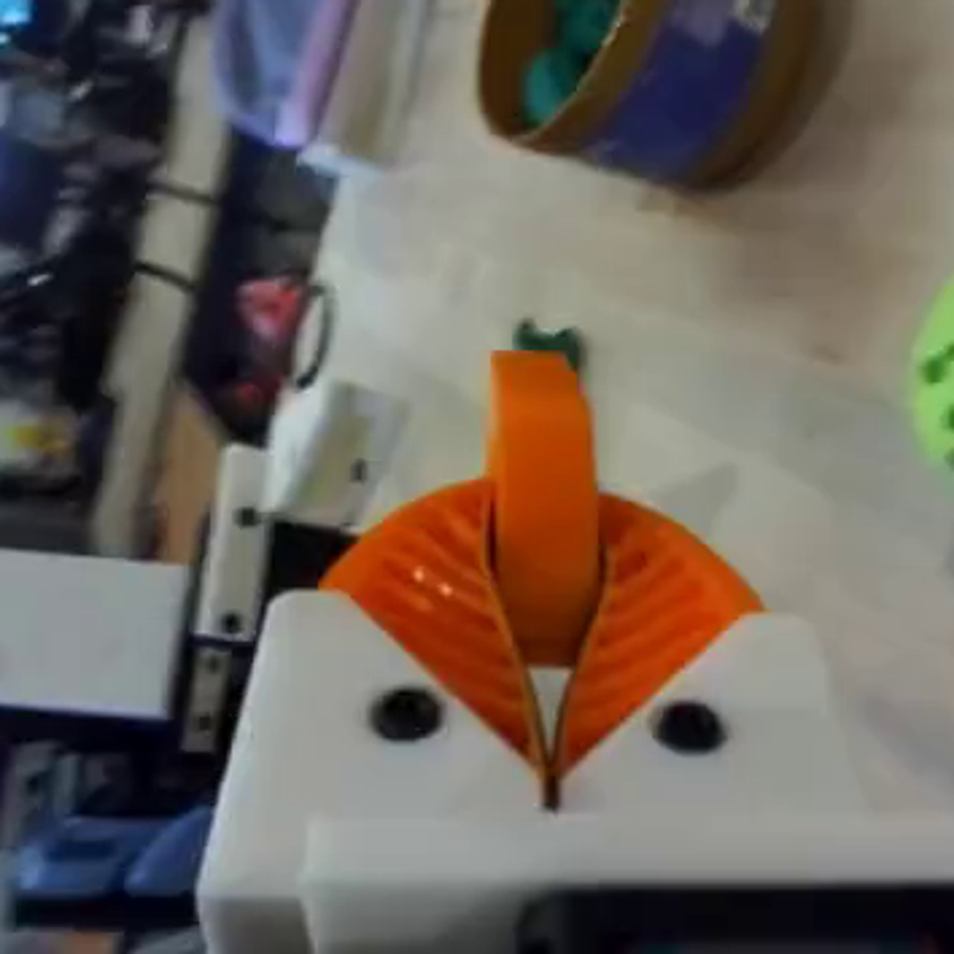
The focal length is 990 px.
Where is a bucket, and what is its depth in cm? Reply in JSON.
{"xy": [677, 109], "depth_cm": 40.3}
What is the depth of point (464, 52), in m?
0.76
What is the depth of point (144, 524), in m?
2.13
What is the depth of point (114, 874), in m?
0.59
